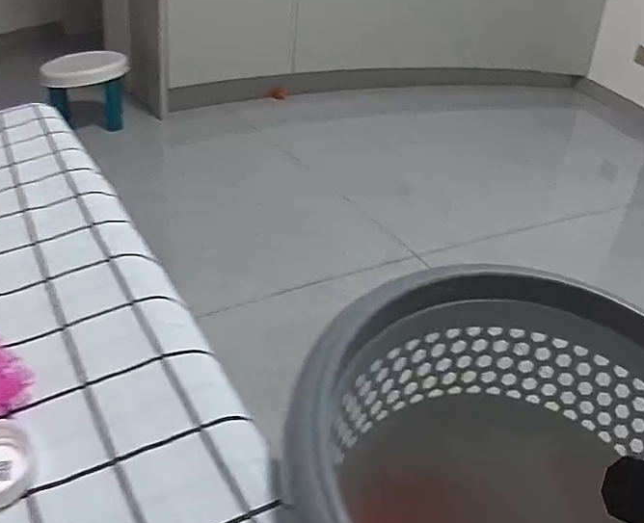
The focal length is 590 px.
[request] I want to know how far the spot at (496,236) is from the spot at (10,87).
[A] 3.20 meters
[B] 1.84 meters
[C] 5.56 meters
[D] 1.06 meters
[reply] [B] 1.84 meters
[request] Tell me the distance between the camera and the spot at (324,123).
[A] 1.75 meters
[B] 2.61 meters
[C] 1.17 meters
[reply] [A] 1.75 meters
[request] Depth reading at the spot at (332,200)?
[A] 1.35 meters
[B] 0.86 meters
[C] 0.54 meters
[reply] [A] 1.35 meters
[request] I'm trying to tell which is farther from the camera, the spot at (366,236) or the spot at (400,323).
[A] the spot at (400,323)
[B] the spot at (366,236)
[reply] [B] the spot at (366,236)
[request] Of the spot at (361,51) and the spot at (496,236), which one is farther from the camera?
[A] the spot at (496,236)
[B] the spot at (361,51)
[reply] [B] the spot at (361,51)
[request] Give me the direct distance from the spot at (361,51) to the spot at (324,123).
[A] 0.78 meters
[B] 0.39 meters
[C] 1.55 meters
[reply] [B] 0.39 meters
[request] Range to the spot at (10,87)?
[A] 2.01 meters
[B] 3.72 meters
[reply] [A] 2.01 meters
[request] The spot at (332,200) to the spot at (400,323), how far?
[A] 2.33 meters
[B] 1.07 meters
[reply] [B] 1.07 meters
